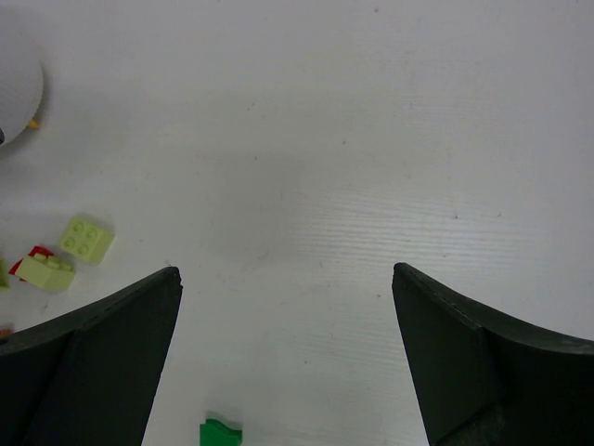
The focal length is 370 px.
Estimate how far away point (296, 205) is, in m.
0.344
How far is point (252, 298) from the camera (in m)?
0.329
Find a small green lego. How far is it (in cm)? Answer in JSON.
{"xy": [85, 241], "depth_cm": 33.8}
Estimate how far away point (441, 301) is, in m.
0.101
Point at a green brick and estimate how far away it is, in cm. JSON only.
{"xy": [46, 273], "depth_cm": 32.3}
